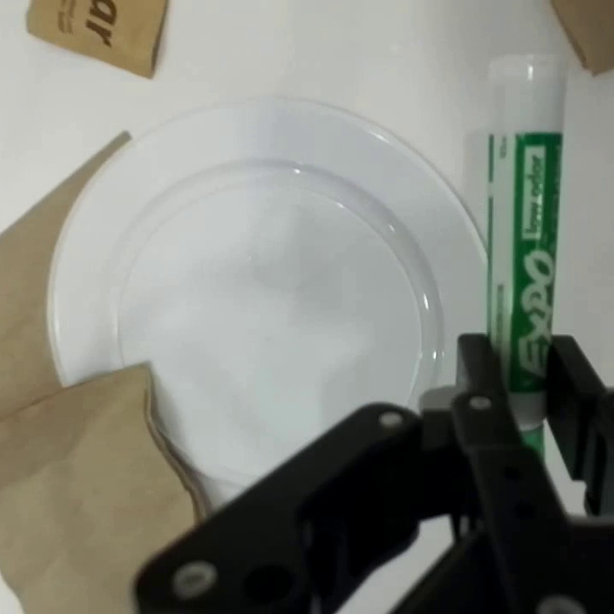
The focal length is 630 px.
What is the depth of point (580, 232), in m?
0.26
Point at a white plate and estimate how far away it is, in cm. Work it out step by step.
Position in the image: (269, 261)
Edge pixels: (61, 375), (447, 185)
Size in pixels = √((447 − 61)² + (375 − 185)²) = 430 px
Actual size ≈ 17.9 cm
Depth = focal length × actual size ÷ size in pixels = 630 × 17.9 ÷ 430 = 26.2 cm
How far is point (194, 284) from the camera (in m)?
0.26
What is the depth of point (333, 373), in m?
0.27
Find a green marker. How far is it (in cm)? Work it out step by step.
Position in the image: (527, 78)
Edge pixels: (489, 254), (555, 255)
Size in pixels = √((555 − 489)² + (255 − 254)²) = 66 px
Actual size ≈ 1.6 cm
Depth = focal length × actual size ÷ size in pixels = 630 × 1.6 ÷ 66 = 15.3 cm
